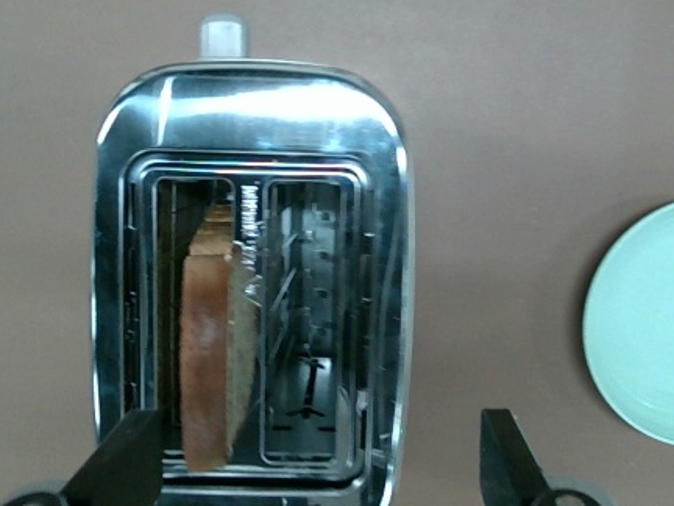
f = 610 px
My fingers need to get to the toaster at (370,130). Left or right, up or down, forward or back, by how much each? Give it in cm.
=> 1.5 cm right, then 8.3 cm up, then 12.5 cm forward
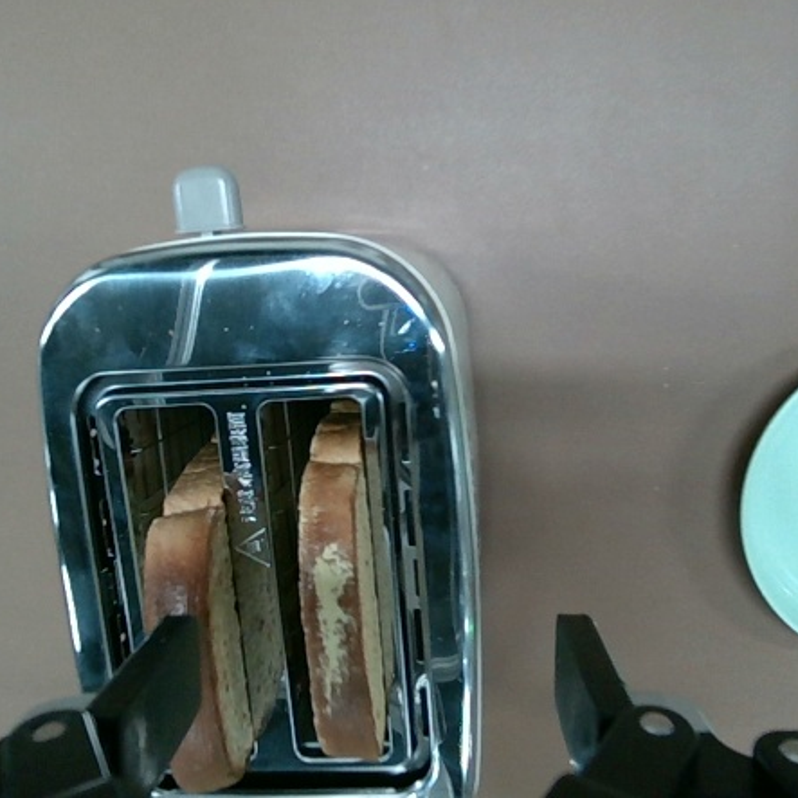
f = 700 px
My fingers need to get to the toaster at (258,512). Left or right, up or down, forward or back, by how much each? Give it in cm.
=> 4.8 cm left, then 0.6 cm up, then 8.3 cm forward
